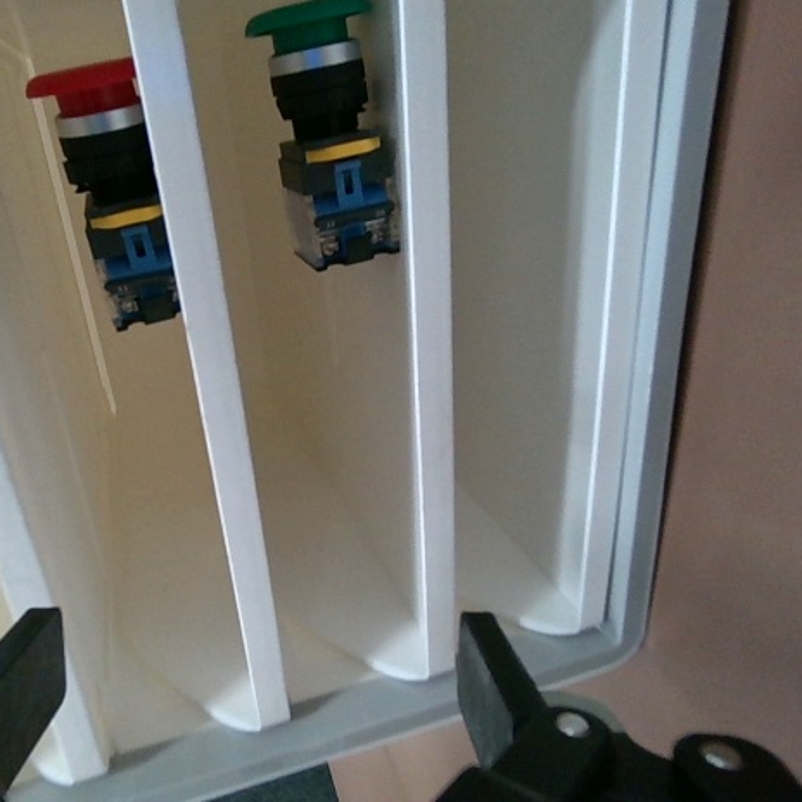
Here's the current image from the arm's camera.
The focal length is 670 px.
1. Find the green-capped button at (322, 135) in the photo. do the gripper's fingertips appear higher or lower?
The gripper's fingertips are lower in the photo.
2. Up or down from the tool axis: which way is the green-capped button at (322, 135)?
You'd move up.
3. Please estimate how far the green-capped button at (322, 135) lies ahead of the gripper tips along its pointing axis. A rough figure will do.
Still 5 cm.
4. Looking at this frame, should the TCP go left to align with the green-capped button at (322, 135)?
no
